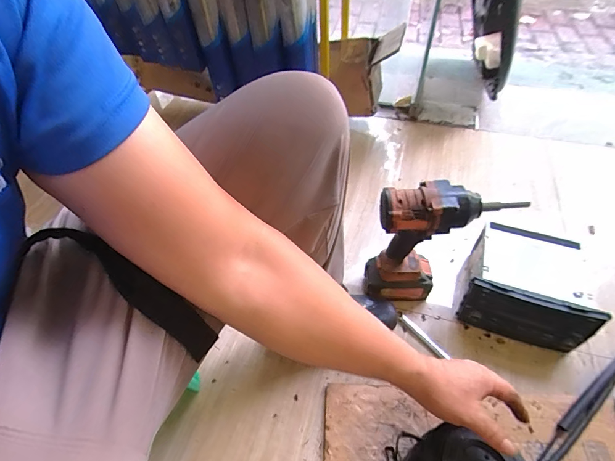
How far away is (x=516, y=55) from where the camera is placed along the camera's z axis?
1.861 m

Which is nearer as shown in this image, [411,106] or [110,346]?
[110,346]

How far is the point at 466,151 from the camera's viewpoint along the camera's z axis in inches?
42.62

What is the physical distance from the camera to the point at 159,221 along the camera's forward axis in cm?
24.2

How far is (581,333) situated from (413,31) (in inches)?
69.80

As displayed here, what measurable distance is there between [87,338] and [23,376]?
0.041m

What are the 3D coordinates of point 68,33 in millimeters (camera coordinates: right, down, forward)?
(-133, -110, 193)

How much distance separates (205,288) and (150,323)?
0.060 m

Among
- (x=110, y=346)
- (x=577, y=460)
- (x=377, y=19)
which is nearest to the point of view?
(x=110, y=346)

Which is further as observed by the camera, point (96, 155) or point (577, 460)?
point (577, 460)

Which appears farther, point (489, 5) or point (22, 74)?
point (489, 5)

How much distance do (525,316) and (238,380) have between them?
53.2 cm

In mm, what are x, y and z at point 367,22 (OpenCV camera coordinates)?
(349, -1215, 2024)

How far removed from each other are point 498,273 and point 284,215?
0.539m

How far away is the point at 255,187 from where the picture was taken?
359mm

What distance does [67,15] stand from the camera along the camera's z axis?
193 millimetres

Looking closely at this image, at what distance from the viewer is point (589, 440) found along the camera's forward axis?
1.801 ft

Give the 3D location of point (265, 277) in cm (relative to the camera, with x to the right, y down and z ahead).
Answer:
(-3.7, 4.2, 30.5)

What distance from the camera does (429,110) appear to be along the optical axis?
1.183m

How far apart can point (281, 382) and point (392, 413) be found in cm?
20.1

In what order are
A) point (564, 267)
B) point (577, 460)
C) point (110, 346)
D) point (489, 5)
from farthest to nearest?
point (489, 5), point (564, 267), point (577, 460), point (110, 346)

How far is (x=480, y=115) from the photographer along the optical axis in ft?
3.835

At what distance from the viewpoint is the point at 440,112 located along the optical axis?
1.183 metres
